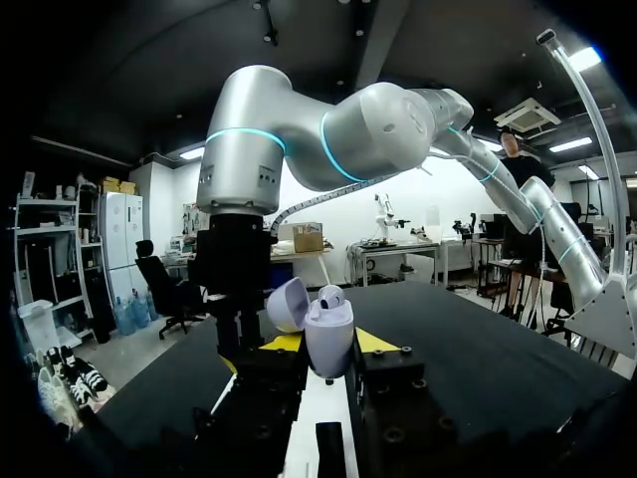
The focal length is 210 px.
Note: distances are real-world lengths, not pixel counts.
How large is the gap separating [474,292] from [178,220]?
4990 millimetres

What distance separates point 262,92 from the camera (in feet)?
0.540

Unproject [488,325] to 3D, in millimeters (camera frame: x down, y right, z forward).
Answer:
(147, 307, 314)

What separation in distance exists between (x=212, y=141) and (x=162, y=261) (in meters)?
3.357

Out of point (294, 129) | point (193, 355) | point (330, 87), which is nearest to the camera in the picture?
point (294, 129)

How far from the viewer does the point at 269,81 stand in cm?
16.7

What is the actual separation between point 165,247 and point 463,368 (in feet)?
13.103

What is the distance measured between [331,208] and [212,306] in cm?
301.2

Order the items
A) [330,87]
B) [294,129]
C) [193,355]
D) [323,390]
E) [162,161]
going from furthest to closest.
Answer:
[162,161], [330,87], [193,355], [323,390], [294,129]

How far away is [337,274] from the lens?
3.131 metres

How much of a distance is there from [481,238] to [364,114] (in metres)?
2.998

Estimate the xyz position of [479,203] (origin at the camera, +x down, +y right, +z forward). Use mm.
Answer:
(-871, 2688, 3123)

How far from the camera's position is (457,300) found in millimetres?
473

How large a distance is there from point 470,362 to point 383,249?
2046 millimetres

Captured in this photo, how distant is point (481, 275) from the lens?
2364mm

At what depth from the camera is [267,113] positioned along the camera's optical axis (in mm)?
173

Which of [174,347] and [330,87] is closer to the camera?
[174,347]

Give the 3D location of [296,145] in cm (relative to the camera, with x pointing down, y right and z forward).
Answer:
(-11.2, -3.9, 20.1)

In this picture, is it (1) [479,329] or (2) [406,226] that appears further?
(2) [406,226]

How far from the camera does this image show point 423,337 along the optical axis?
1.095ft

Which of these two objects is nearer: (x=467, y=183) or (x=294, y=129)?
(x=294, y=129)

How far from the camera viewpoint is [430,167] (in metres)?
3.115

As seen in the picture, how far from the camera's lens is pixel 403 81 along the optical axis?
225.3 cm
